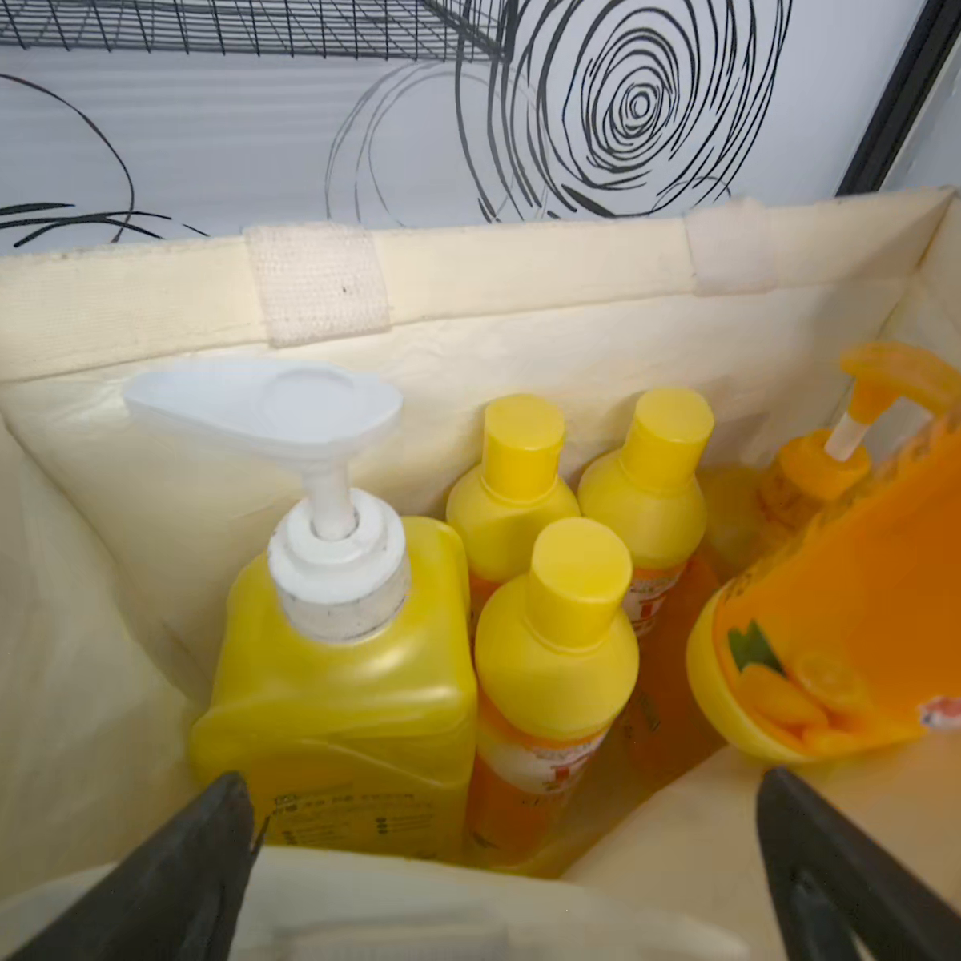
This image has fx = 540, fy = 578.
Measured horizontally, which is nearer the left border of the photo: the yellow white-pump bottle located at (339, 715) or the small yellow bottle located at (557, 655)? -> The yellow white-pump bottle.
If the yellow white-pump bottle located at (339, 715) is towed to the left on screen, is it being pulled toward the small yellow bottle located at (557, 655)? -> No.
